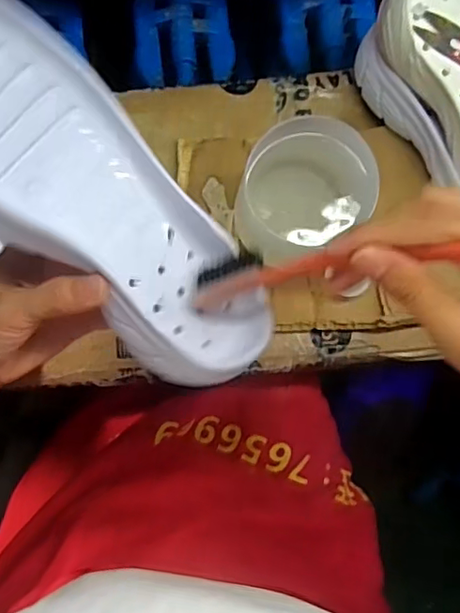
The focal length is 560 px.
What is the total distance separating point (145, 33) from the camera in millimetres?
535

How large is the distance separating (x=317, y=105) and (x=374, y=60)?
0.055 m

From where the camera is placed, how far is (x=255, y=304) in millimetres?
330

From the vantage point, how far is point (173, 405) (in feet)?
1.710

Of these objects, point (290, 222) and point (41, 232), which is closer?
point (41, 232)

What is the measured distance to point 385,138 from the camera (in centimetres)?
48.8

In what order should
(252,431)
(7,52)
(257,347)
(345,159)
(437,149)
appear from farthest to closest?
1. (252,431)
2. (437,149)
3. (345,159)
4. (257,347)
5. (7,52)

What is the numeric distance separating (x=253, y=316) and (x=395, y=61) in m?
0.244

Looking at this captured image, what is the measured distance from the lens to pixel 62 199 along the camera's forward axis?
0.900 ft

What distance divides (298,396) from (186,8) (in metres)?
0.373

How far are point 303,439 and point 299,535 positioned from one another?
86 mm

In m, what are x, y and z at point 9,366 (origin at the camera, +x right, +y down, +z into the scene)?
(-0.129, 0.036, 0.319)

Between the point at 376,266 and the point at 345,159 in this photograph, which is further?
the point at 345,159

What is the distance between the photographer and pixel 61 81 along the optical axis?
0.889 ft

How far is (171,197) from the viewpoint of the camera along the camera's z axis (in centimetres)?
31.2

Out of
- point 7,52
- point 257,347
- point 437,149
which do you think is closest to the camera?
point 7,52

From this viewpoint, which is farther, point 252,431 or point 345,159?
point 252,431

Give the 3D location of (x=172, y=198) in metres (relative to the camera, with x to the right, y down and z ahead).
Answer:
(-0.033, -0.060, 0.313)

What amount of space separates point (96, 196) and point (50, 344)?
99mm

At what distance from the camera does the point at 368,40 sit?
0.469m

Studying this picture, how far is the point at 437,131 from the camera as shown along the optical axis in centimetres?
45.1

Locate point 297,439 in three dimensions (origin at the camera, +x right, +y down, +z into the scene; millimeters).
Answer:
(59, 120, 512)

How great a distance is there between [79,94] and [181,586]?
0.253 metres
